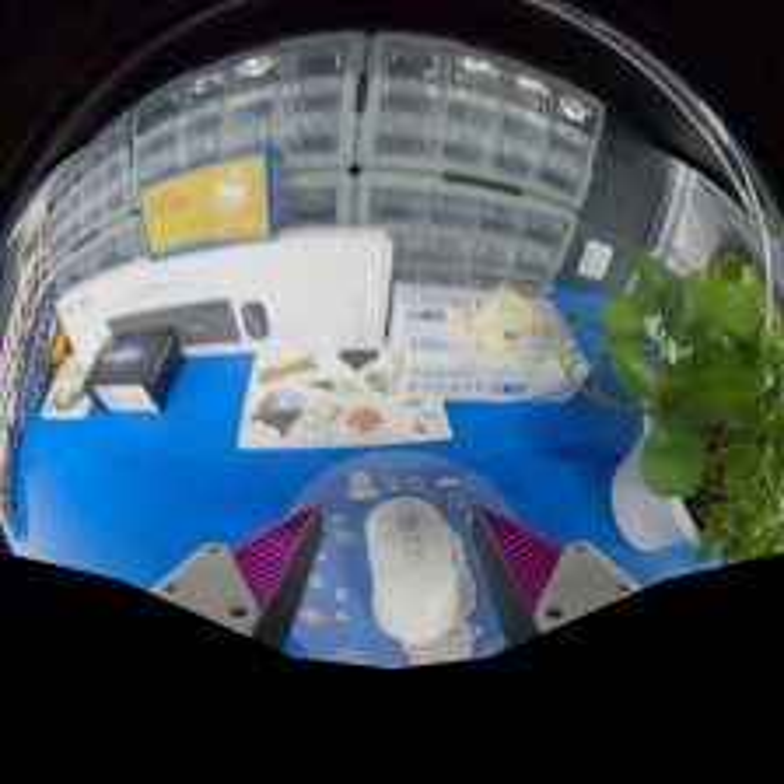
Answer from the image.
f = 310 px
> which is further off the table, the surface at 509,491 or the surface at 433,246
surface at 433,246
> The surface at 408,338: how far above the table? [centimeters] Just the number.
6.8
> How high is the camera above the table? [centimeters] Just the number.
25.1
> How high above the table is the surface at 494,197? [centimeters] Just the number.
18.4
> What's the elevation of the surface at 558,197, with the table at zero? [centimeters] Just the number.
20.8
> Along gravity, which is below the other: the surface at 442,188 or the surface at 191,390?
surface at 191,390
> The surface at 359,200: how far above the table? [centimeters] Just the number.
16.3
